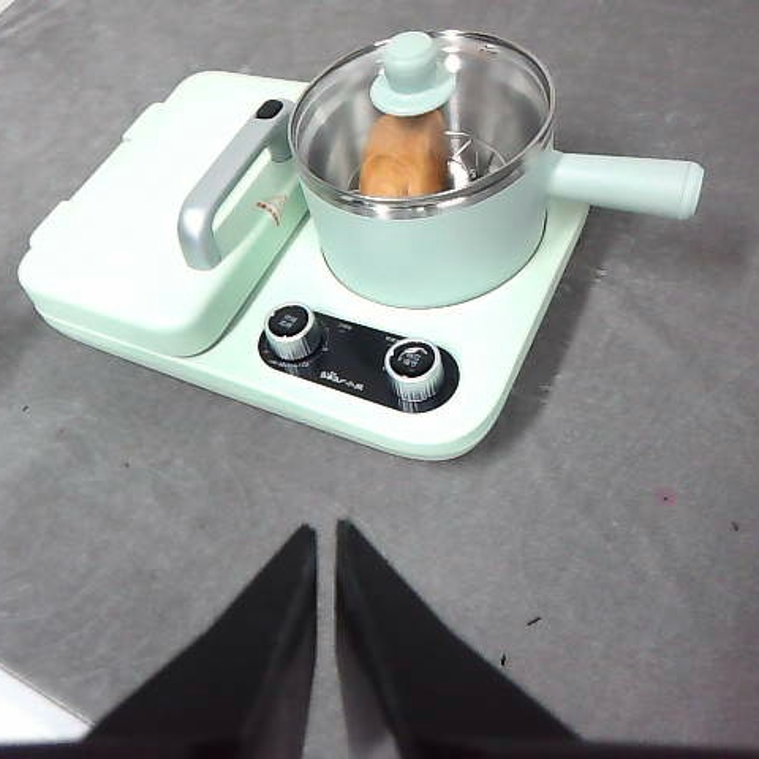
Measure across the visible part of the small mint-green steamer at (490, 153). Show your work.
Actual size ~ 15.0 cm
Edge pixels: (445, 32), (530, 257)
Apparent size = sqrt((530 - 445)**2 + (257 - 32)**2) = 241 px
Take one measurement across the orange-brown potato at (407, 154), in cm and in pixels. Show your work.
Actual size ~ 5.1 cm
Edge pixels: (364, 154), (448, 154)
Apparent size = 448 - 364 = 84 px
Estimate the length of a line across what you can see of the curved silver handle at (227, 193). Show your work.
Actual size ~ 13.2 cm
Edge pixels: (185, 256), (289, 101)
Apparent size = sqrt((289 - 185)**2 + (256 - 101)**2) = 187 px
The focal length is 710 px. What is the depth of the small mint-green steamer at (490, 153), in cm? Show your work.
Depth = focal length * actual size / apparent size = 710 * 15.0 / 241 = 44.2 cm
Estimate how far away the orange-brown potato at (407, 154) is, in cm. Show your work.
Depth = focal length * actual size / apparent size = 710 * 5.1 / 84 = 43.1 cm
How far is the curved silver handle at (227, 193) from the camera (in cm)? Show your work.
Depth = focal length * actual size / apparent size = 710 * 13.2 / 187 = 50.1 cm
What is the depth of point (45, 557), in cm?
47.2
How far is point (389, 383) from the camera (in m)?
0.421
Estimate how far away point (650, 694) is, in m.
0.357
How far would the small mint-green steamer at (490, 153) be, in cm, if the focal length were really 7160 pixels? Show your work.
Depth = focal length * actual size / apparent size = 7160 * 15.0 / 241 = 445.6 cm
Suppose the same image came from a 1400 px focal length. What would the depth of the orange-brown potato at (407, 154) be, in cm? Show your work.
Depth = focal length * actual size / apparent size = 1400 * 5.1 / 84 = 85.0 cm
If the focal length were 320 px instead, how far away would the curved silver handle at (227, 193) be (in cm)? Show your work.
Depth = focal length * actual size / apparent size = 320 * 13.2 / 187 = 22.6 cm
